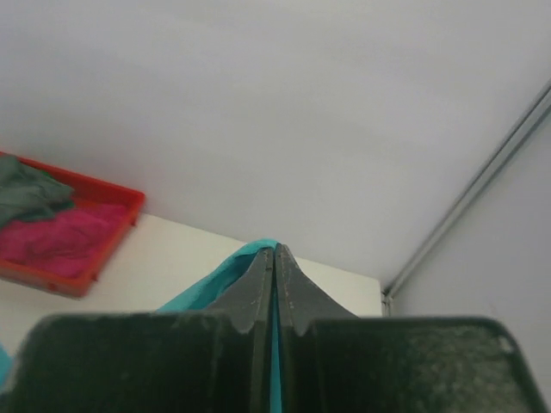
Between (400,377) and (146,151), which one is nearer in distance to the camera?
(400,377)

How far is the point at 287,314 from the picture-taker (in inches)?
2.90

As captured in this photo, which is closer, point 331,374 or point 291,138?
point 331,374

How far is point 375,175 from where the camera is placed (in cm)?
73.1

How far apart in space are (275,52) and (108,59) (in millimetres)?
341

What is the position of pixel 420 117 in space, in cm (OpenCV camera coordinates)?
(27.7, -18.2, 63.7)

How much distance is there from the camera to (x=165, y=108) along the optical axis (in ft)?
2.321

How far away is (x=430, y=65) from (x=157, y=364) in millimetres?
673

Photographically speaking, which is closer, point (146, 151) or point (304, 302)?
point (304, 302)

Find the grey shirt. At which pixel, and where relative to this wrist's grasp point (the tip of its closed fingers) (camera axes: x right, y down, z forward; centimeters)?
(26, 194), offset (-56.1, -5.9, 59.2)

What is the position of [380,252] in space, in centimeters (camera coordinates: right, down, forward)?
(27.4, 10.5, 87.4)

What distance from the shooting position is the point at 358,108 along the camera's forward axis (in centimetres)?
64.6

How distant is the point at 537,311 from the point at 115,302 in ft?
2.535

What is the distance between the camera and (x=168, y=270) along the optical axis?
0.815m

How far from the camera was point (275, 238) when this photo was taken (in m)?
0.902

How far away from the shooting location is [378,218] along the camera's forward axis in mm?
805

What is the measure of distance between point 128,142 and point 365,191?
56.1 cm

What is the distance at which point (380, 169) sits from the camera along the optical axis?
722 millimetres
